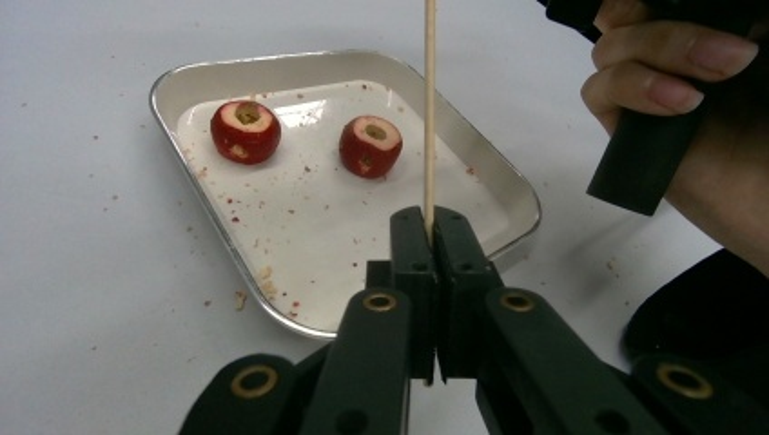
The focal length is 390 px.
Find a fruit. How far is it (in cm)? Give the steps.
Location: (243, 122)
Opposite edges: (211, 132), (280, 132)
Apparent span = 280 - 211 = 69 px
Actual span ≈ 2.8 cm
Distance from the camera = focal length * actual span / apparent span = 390 * 2.8 / 69 = 15.8 cm
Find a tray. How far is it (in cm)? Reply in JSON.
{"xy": [300, 214], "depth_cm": 16.8}
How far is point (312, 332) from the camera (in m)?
0.12
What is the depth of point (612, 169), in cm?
14.1
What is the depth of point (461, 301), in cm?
7.3
